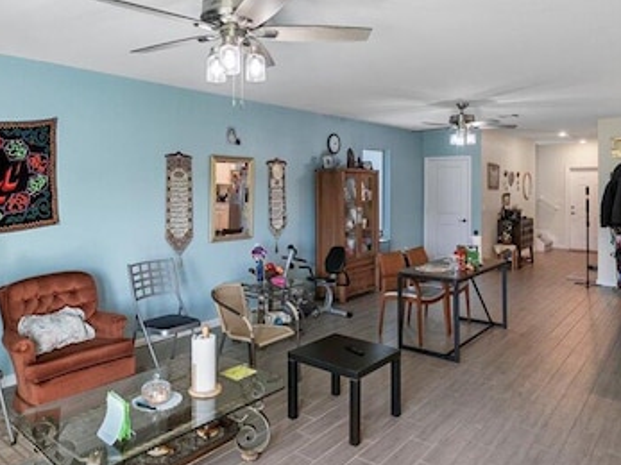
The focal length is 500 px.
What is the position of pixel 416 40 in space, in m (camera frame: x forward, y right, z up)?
(3.25, 0.70, 1.30)

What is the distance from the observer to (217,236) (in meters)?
5.25

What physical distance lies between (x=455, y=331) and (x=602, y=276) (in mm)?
4211

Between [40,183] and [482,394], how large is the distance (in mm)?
3690

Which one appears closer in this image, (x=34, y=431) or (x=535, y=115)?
(x=34, y=431)

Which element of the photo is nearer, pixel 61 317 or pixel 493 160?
pixel 61 317

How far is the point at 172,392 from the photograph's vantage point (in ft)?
9.09

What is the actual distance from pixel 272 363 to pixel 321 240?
2.48 metres

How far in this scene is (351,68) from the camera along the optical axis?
13.1 feet

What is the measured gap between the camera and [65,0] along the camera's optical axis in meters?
2.47

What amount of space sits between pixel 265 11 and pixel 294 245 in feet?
14.3

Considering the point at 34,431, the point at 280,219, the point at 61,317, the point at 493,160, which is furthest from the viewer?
the point at 493,160

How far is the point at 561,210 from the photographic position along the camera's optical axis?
11191mm

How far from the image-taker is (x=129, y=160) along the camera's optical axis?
4366 millimetres

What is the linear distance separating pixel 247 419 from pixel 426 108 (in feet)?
14.3

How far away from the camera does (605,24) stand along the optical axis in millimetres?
2946

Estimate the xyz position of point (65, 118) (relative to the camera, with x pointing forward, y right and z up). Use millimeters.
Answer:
(3872, -2009, 933)

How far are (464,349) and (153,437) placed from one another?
3.15 metres

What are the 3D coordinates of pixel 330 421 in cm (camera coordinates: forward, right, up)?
(334, 12, -119)

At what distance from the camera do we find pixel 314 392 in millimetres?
3767

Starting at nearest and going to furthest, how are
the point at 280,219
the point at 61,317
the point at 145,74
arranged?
the point at 61,317
the point at 145,74
the point at 280,219

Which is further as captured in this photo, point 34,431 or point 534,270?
point 534,270

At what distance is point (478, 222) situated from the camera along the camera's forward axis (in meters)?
8.31
